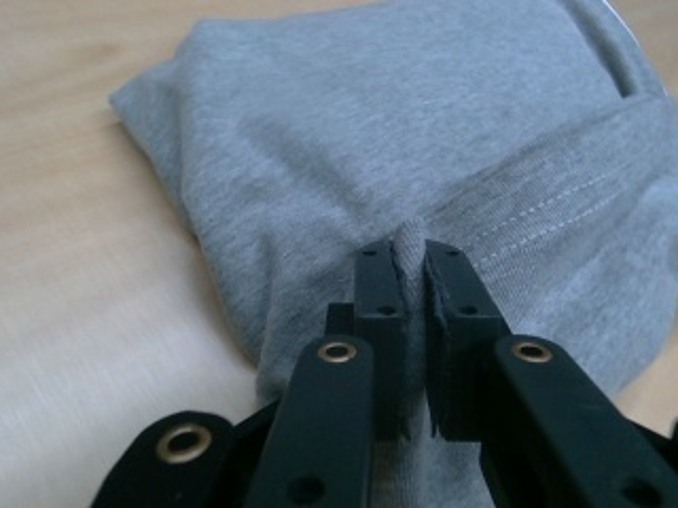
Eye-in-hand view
[INFO] more distant: the spot at (418, 369) or the spot at (630, 310): the spot at (630, 310)
[INFO] the spot at (79, 280) depth estimate: 4.9 inches
[INFO] 3D distance between the spot at (79, 280) and the spot at (467, 231): 4.1 inches
[INFO] the spot at (594, 394) ↔ the spot at (630, 310) distance: 3.8 inches
[INFO] depth of the spot at (367, 403): 2.4 inches
